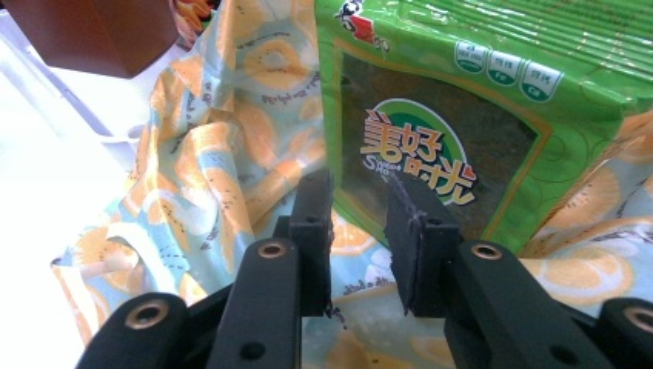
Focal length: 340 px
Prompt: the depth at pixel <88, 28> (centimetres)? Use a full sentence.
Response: From the viewpoint of this photo, pixel <88, 28> is 16.0 centimetres away.

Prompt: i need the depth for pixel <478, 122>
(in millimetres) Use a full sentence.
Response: Pixel <478, 122> sits 106 millimetres from the camera.

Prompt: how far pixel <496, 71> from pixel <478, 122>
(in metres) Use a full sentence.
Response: The straight-line distance between pixel <496, 71> and pixel <478, 122> is 0.020 metres.

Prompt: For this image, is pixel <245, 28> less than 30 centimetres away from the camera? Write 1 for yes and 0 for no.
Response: 1

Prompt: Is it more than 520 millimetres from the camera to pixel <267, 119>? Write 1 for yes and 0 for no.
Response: 0

